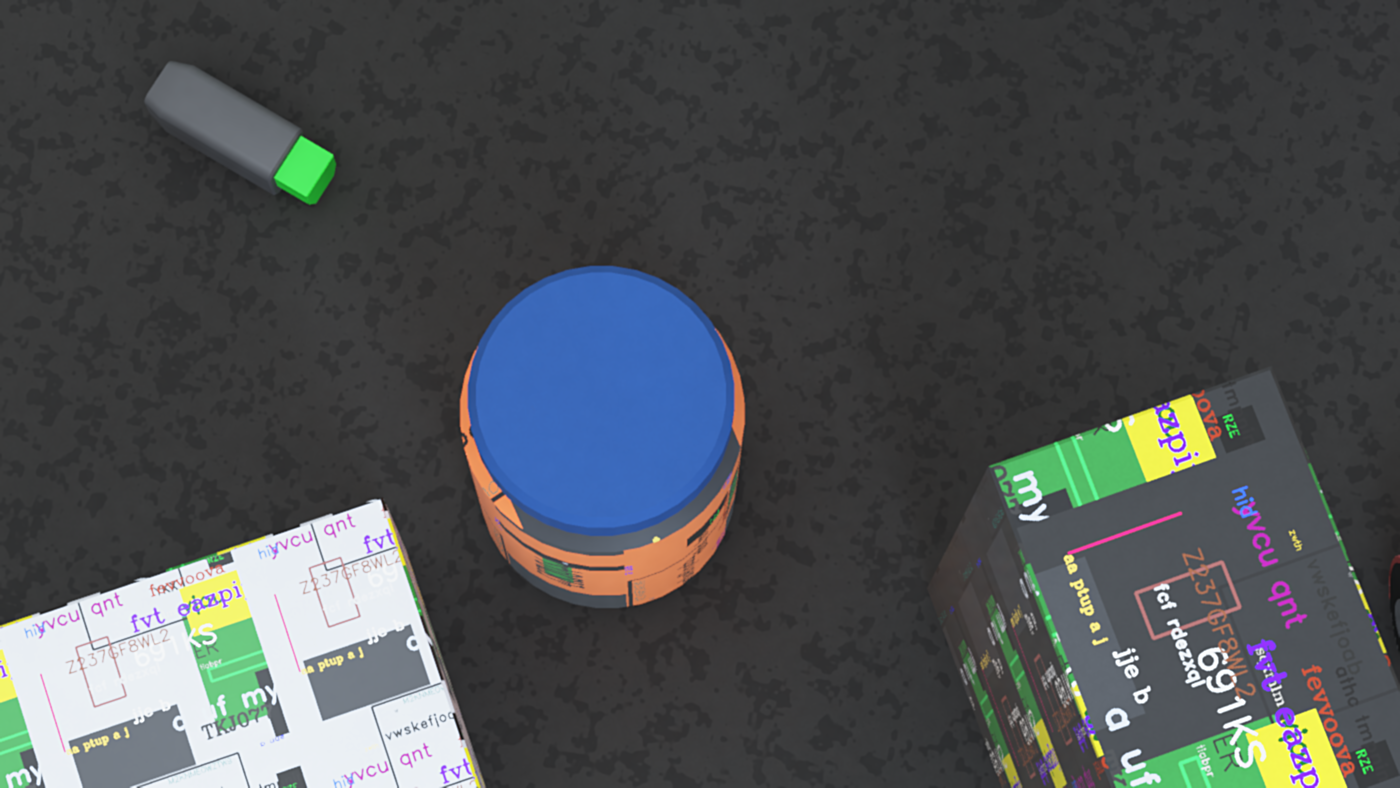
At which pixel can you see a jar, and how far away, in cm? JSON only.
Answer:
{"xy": [604, 435], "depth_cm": 77.8}

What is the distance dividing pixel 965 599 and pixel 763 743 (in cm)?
8.1

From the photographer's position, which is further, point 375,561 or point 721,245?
point 721,245

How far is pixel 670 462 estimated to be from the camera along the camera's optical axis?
777 millimetres

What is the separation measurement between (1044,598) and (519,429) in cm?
13.1

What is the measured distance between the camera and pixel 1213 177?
90.9 cm

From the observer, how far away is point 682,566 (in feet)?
2.79

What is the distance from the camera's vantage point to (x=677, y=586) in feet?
2.88

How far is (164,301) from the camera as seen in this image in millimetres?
899

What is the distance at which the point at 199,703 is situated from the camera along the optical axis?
0.80 metres

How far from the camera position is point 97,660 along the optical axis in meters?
0.80

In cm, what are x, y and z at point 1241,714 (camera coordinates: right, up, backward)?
(10.9, -6.5, -71.1)

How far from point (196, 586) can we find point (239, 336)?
10.9 centimetres

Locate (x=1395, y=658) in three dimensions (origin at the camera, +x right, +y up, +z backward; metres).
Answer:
(0.175, -0.066, -0.884)

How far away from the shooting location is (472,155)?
90.8 centimetres

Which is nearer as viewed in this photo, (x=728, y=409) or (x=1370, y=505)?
(x=728, y=409)

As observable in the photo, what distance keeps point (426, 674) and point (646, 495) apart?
7.1 cm

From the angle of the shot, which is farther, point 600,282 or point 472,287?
point 472,287
